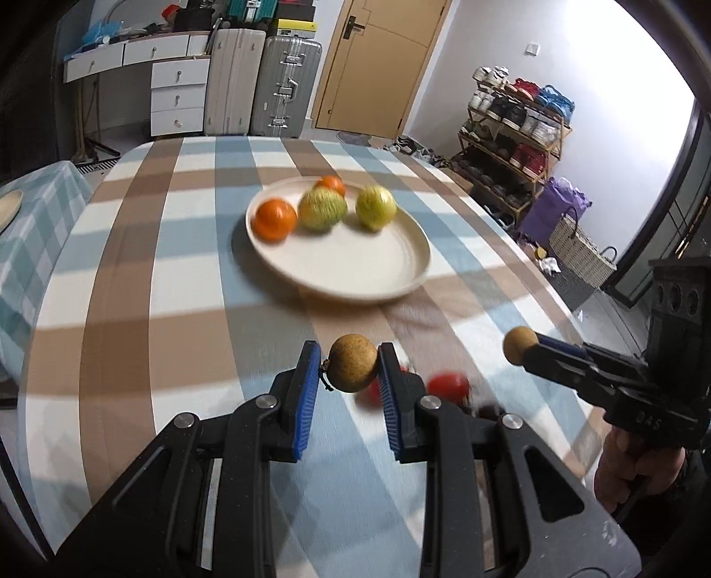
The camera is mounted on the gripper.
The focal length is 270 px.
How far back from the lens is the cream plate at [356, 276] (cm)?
26.4cm
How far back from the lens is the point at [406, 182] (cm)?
48.4cm
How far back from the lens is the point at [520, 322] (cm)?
29.2cm
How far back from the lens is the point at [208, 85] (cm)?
112.1cm
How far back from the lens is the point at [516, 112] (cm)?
115.2cm
